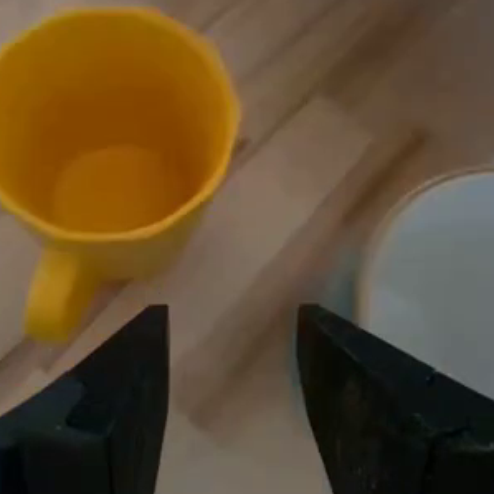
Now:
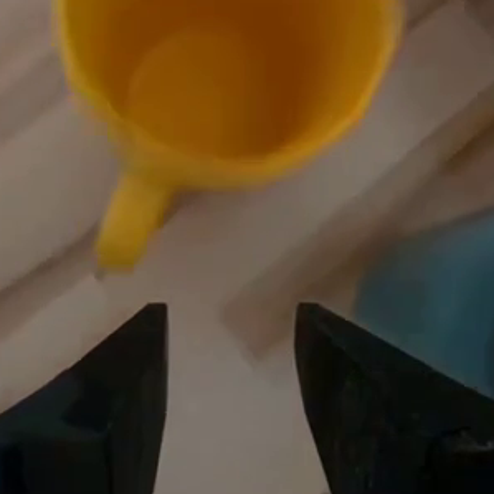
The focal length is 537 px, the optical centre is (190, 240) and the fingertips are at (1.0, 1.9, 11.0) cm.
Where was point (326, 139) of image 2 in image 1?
[206, 191]
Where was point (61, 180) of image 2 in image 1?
[3, 289]
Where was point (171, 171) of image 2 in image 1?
[83, 245]
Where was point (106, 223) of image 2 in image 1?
[30, 298]
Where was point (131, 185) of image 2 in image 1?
[49, 261]
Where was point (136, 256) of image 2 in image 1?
[67, 337]
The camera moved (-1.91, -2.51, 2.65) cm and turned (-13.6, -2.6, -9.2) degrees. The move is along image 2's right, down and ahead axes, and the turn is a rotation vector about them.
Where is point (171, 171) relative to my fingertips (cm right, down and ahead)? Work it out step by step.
In image 1: (83, 245)
Lens distortion: small
Without the rotation = (83, 245) rotated by (13.6, 2.6, 9.2) degrees = (116, 101)
Disparity in y = 101 - 171 = -70 px
Pixels from centre = 101 - 240 = -139 px
Depth = (focal length × move down - pixels from centre × move ahead) / disparity = (537 × (-2.51) - (-139) × 2.65) / (-70) = (-1347.87 - (-368.35)) / (-70) = -979.52 / (-70) = 14.0 cm
Right of the camera = (x - centre x) × depth / focal length = (171 - 190) × 14.0 / 537 = -0.5 cm
Down from the camera = (y - centre y) × depth / focal length = (171 - 240) × 14.0 / 537 = -1.8 cm
Offset = (right, down, depth) - fingertips = (-0.5, -1.8, 14.0) - (1.0, 1.9, 11.0) = (-1.5, -3.7, 3.0) cm
Between the fingers? no
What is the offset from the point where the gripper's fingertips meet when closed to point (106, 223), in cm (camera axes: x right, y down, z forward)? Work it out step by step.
In image 1: (30, 298)
Lens distortion: small
Without the rotation = (30, 298) rotated by (13.6, 2.6, 9.2) degrees = (58, 146)
Disparity in y = 146 - 223 = -77 px
Pixels from centre = 146 - 240 = -94 px
Depth = (focal length × move down - pixels from centre × move ahead) / disparity = (537 × (-2.51) - (-94) × 2.65) / (-77) = (-1347.87 - (-249.1)) / (-77) = -1098.77 / (-77) = 14.3 cm
Right of the camera = (x - centre x) × depth / focal length = (106 - 190) × 14.3 / 537 = -2.2 cm
Down from the camera = (y - centre y) × depth / focal length = (223 - 240) × 14.3 / 537 = -0.5 cm
Offset = (right, down, depth) - fingertips = (-2.2, -0.5, 14.3) - (1.0, 1.9, 11.0) = (-3.2, -2.4, 3.3) cm
Between the fingers? no
